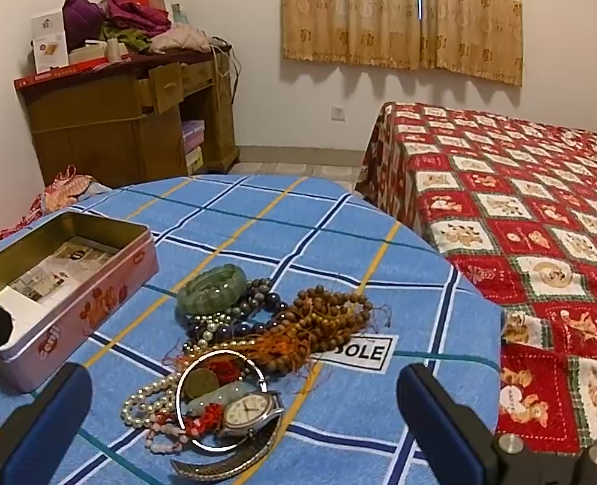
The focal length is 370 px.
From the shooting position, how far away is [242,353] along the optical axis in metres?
0.241

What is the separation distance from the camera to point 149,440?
19.2 cm

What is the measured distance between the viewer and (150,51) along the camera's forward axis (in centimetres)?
138.3

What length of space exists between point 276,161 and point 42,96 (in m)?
1.521

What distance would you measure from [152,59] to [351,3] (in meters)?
1.270

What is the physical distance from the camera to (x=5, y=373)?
0.660 ft

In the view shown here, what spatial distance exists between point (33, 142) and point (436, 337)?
1632 millimetres

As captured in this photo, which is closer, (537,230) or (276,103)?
(537,230)

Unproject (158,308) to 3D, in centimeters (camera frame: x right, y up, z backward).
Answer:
(-12.4, -5.9, -30.8)

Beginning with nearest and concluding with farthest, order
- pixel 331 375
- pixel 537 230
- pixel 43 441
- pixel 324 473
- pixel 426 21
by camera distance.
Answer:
pixel 43 441
pixel 324 473
pixel 331 375
pixel 537 230
pixel 426 21

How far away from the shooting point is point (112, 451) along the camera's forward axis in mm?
179

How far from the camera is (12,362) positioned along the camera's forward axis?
19.3 cm

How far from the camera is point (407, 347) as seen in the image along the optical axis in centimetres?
25.2

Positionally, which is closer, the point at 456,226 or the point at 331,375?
the point at 331,375

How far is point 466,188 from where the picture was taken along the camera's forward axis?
563 mm

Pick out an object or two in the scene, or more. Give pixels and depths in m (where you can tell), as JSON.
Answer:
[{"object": "tangled white pearl strand", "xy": [147, 400]}, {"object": "silver round-faced wristwatch", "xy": [245, 408], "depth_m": 0.208}]

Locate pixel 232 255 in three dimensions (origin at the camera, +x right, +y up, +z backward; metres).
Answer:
(-0.068, -0.013, -0.376)

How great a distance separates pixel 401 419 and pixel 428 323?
0.284ft
